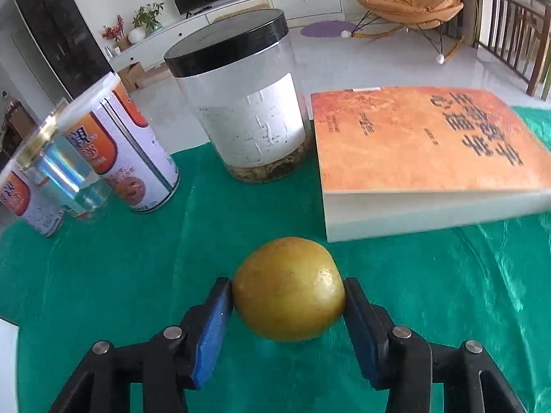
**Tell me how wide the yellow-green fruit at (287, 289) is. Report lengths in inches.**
~1.8 in

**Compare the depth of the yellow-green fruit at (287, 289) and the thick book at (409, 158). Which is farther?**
the thick book

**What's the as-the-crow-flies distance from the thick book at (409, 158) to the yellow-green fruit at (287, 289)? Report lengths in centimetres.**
~10.6 cm

